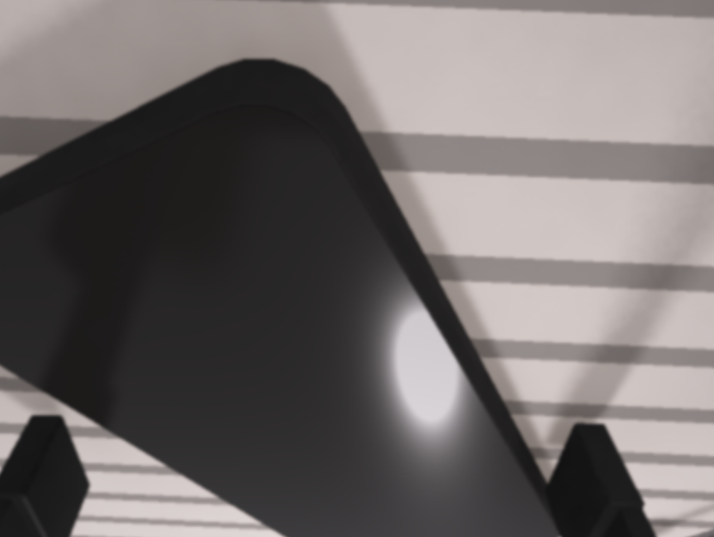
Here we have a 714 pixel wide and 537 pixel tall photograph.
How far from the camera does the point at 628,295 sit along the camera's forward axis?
9.2cm

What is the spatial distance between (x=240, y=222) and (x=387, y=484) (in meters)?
0.087

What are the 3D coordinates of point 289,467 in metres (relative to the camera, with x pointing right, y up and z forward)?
(-0.015, -0.045, 0.124)

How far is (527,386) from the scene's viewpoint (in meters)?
0.113

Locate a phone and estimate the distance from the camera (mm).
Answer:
(240, 317), 83 mm

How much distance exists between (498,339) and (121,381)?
2.71 inches

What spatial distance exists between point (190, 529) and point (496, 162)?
168 millimetres

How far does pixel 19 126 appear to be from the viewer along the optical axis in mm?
68

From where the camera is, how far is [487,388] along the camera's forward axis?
3.96 inches

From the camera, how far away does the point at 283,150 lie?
2.39 inches

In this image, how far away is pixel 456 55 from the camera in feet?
0.201

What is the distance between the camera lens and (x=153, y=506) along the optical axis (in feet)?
0.550

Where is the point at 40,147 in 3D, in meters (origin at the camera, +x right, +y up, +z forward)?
(-0.042, 0.016, 0.070)

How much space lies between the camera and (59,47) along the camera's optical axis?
60 mm
